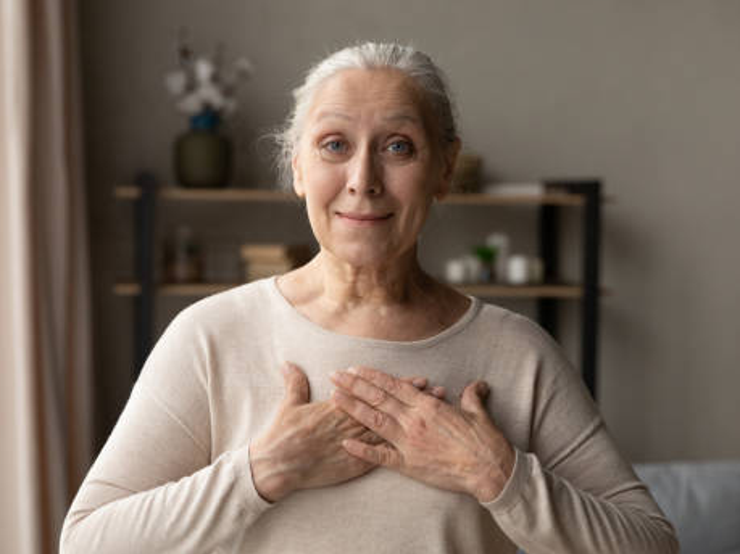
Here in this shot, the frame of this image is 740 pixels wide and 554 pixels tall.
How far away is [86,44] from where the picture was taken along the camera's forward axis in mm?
3494

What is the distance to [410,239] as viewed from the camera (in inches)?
48.1

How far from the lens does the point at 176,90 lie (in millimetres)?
3307

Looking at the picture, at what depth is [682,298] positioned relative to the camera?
388 cm

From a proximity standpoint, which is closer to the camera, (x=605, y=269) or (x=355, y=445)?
(x=355, y=445)

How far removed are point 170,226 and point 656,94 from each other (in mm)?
1941

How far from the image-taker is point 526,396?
1232mm

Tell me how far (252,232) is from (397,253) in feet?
8.16

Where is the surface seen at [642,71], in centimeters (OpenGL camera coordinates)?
(105, 79, -380)

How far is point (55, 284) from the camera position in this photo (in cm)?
283

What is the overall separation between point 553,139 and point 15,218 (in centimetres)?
211

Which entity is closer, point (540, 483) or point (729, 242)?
point (540, 483)

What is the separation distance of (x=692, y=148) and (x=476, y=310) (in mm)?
2848

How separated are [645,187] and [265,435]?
3.00 meters

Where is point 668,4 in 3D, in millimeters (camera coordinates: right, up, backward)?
(1146, 1051, -3792)

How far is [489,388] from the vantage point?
4.02ft

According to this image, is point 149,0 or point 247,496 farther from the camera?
point 149,0

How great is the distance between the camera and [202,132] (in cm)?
334

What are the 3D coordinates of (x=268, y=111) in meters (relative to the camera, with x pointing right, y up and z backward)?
(-0.38, 0.62, -3.62)

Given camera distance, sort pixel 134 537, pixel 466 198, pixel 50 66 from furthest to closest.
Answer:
pixel 466 198 > pixel 50 66 > pixel 134 537

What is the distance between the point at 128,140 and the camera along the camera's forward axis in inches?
140

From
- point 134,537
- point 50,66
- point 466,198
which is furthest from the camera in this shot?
point 466,198

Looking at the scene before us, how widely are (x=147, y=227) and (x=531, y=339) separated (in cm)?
218
